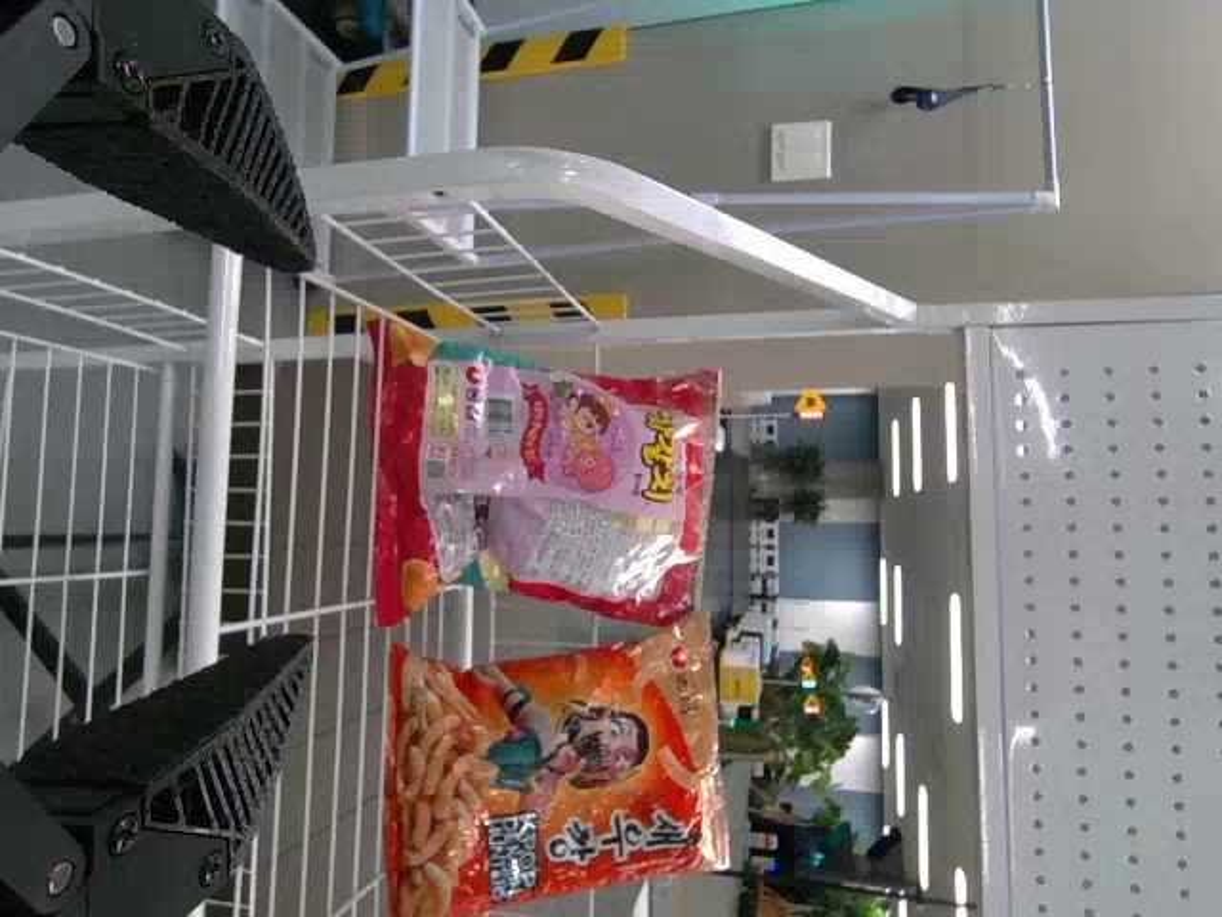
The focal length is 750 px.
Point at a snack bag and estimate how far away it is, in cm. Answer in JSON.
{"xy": [558, 774], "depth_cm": 44.6}
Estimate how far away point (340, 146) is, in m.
1.768
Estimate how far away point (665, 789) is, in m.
0.466
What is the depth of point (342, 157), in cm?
176.3
